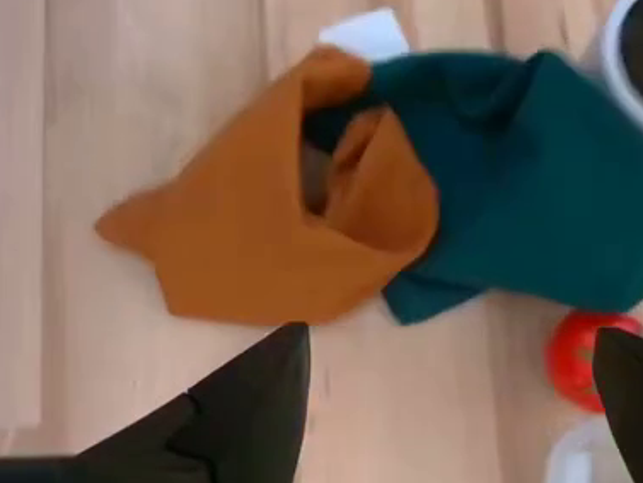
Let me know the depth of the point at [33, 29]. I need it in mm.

Its depth is about 382 mm.

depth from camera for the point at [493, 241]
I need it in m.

It's 0.267 m away.

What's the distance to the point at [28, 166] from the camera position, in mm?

Depth: 362 mm.

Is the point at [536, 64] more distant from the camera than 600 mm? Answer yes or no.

no

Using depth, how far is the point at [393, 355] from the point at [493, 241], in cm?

I get 8.9 cm.

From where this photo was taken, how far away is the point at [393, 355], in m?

0.310 m, roughly.

